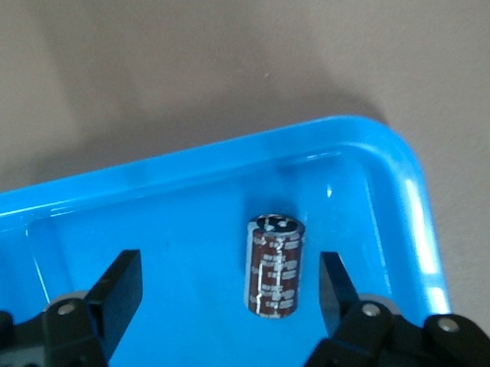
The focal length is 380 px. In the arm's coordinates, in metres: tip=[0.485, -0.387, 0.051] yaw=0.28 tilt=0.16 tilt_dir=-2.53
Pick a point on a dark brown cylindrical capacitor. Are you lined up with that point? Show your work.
Dark brown cylindrical capacitor: pixel (275, 234)
Going straight down, the gripper lands at: (243, 245)
Offset right in the picture ~ 0.017 m
Offset up in the picture ~ 0.010 m
Picture right, in the arm's axes = (cos(yaw), sin(yaw)) = (cos(0.28), sin(0.28)) = (0.961, 0.276)
Picture up, in the arm's axes = (-sin(yaw), cos(yaw)) = (-0.276, 0.961)
Move = offset right * picture right + offset up * picture up = 0.017 * (0.961, 0.276) + 0.010 * (-0.276, 0.961) = (0.014, 0.014) m
Target = tip + move = (0.485, -0.387) + (0.014, 0.014) = (0.499, -0.373) m
Distance to move = sqrt(0.014**2 + 0.014**2) = 0.01980 m
Lined up (within 0.02 m)? 0.01980 < 0.02, so yes
